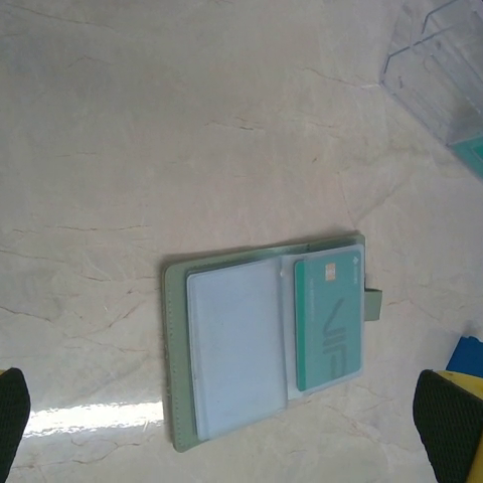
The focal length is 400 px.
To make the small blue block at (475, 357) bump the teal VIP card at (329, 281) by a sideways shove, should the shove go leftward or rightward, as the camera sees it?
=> Leftward
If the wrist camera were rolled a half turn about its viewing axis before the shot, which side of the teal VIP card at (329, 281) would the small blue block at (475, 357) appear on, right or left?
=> Left
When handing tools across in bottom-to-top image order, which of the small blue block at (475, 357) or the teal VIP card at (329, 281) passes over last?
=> The teal VIP card
